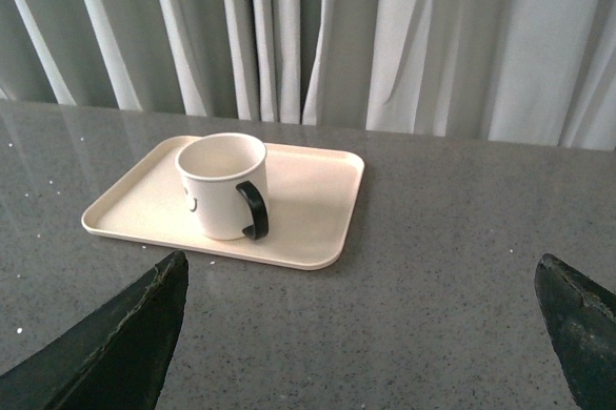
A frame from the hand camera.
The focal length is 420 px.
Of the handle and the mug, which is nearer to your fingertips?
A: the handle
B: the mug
A

